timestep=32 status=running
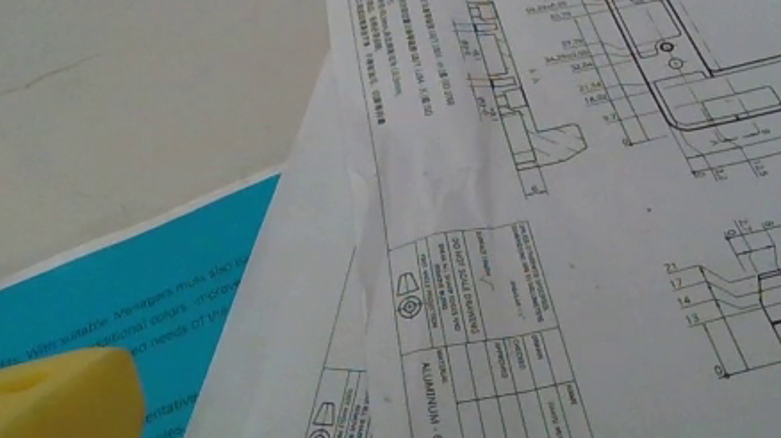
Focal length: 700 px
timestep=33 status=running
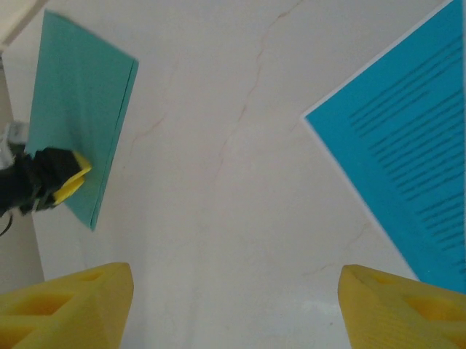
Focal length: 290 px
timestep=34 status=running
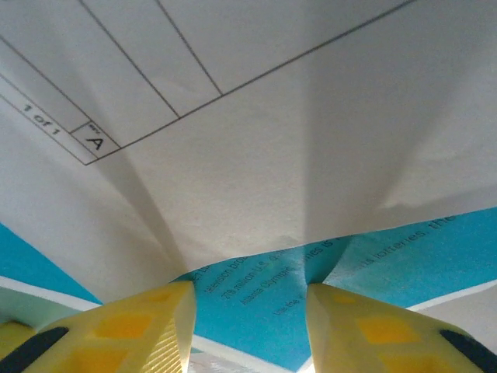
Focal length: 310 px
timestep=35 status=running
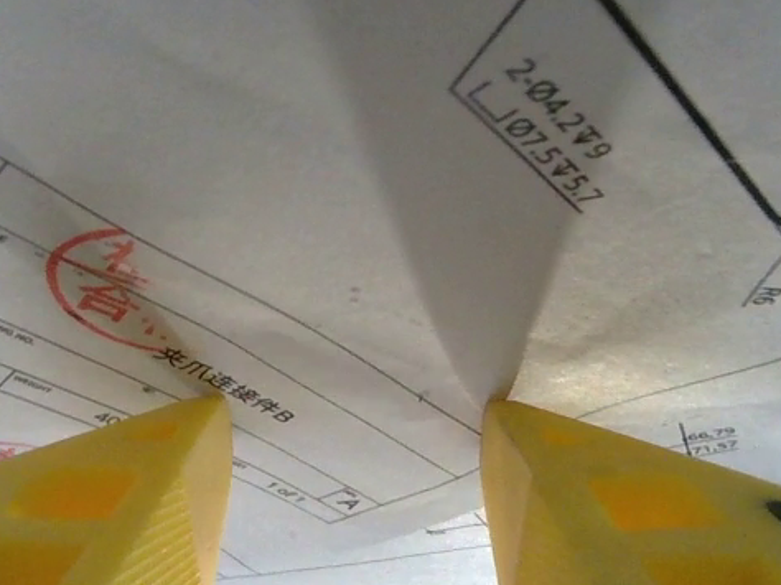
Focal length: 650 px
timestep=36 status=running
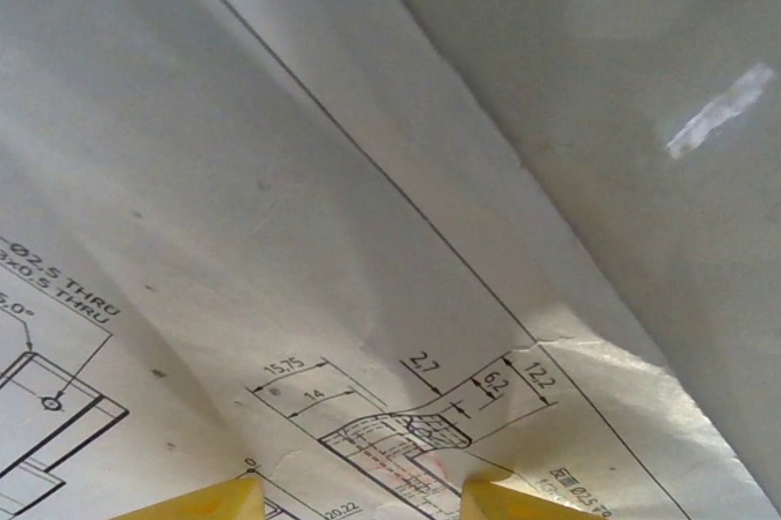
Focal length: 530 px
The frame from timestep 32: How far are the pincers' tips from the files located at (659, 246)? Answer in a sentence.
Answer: The files located at (659, 246) sit 9.7 centimetres from the gripper's fingertips.
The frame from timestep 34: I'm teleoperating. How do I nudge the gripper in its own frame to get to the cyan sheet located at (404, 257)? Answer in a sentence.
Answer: The move that takes the tool tip to the cyan sheet located at (404, 257), in its own frame, is 4.1 centimetres right, 1.8 centimetres up and 0.3 centimetres back.
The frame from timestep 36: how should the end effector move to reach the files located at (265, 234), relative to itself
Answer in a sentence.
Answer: To touch the files located at (265, 234), the robot must shift its gripper 1.1 centimetres left, 5.4 centimetres up and 1.2 centimetres back.
